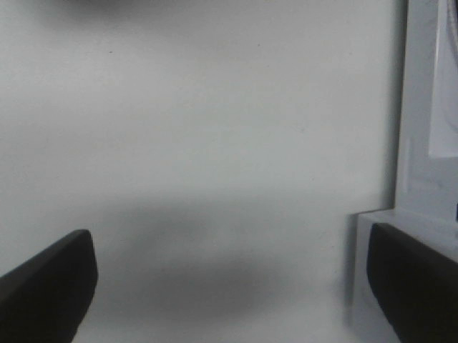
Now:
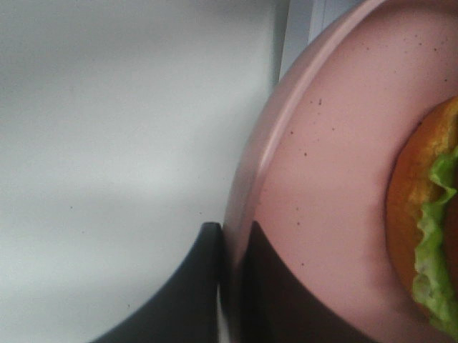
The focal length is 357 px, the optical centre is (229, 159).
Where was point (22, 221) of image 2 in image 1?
[236, 55]
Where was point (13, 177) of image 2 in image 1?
[230, 18]
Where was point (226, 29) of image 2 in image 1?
out of view
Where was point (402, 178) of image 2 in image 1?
out of view
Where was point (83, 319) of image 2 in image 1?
[278, 141]
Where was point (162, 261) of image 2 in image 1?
[334, 98]
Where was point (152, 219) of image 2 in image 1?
[326, 60]
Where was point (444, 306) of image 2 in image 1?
out of view
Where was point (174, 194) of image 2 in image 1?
[342, 40]
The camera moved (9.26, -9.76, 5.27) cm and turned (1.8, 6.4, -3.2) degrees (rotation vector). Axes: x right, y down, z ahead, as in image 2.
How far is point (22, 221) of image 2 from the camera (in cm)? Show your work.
Match in image 1: (236, 55)
Lens distortion: small
Corrected for the turn = (236, 55) rotated by (-1.8, -6.4, 3.2) degrees = (202, 66)
Shift in x = 202 - 22 = 180 px
Pixels from centre = 202 - 229 = -27 px
Depth = (focal length * move right - pixels from centre * move ahead) / shift = (357 * 9.26 - (-27) * 5.27) / 180 = (3305.82 - (-142.29)) / 180 = 3448.11 / 180 = 19.2 cm
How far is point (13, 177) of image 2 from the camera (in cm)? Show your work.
Match in image 1: (230, 18)
Lens distortion: small
Corrected for the turn = (230, 18) rotated by (-1.8, -6.4, 3.2) degrees = (198, 29)
Shift in x = 198 - 13 = 185 px
Pixels from centre = 198 - 229 = -31 px
Depth = (focal length * move right - pixels from centre * move ahead) / shift = (357 * 9.26 - (-31) * 5.27) / 185 = (3305.82 - (-163.37)) / 185 = 3469.19 / 185 = 18.8 cm
